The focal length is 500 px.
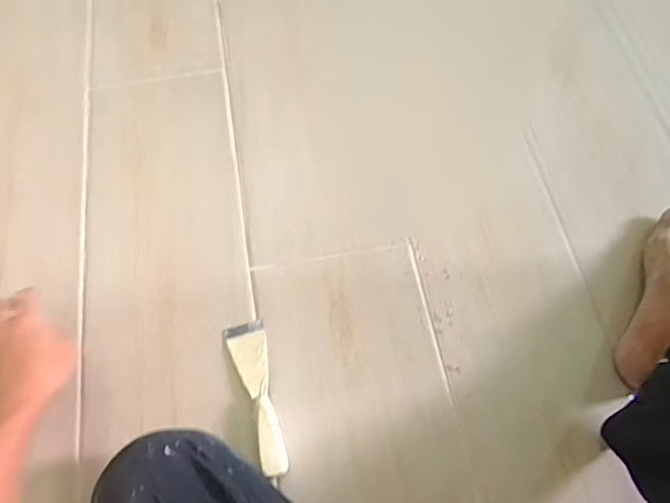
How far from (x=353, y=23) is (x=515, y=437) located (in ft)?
2.011

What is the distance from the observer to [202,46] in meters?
0.760

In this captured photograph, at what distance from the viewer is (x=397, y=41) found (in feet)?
2.428

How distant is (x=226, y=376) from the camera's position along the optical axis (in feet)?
1.816

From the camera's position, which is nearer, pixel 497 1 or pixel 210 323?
pixel 210 323

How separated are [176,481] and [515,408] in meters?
0.358

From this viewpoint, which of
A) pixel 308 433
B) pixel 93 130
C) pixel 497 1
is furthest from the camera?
pixel 497 1

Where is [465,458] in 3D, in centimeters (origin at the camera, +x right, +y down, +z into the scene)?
(13.8, 21.9, 52.7)

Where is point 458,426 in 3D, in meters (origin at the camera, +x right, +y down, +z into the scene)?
(0.134, 0.189, 0.538)

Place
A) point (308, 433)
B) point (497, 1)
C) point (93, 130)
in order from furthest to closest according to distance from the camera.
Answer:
point (497, 1) > point (93, 130) > point (308, 433)

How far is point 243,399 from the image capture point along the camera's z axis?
539 mm

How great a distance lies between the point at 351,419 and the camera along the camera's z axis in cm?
53.8

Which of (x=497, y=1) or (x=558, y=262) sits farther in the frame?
(x=497, y=1)

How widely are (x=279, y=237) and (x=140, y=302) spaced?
18.2 centimetres

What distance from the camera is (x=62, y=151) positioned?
2.231 ft

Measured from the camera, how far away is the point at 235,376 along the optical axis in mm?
552

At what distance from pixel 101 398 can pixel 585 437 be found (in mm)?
527

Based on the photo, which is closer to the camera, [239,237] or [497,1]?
[239,237]

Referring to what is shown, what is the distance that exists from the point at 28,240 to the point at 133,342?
0.203 metres

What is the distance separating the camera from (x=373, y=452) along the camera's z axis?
52.5 centimetres

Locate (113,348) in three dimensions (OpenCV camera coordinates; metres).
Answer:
(-0.255, 0.112, 0.572)

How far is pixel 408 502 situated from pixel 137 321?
36.1 centimetres

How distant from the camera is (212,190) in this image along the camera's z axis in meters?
0.653
